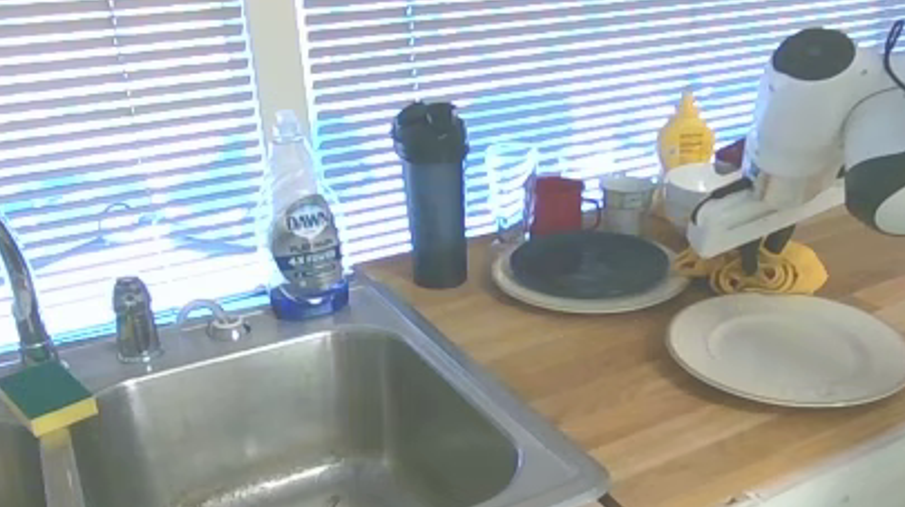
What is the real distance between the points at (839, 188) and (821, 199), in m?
0.022
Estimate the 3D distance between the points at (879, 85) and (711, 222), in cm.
20.9
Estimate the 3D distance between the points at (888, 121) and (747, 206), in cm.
17.5
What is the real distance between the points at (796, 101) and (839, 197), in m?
0.228
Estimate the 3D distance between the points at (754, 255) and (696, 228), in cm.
11.8
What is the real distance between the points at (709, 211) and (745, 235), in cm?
6.9
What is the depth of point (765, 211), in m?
0.955
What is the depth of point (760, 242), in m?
1.017
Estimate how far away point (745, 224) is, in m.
0.958
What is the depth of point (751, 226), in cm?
96.6
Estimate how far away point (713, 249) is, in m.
0.973
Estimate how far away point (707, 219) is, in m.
0.936
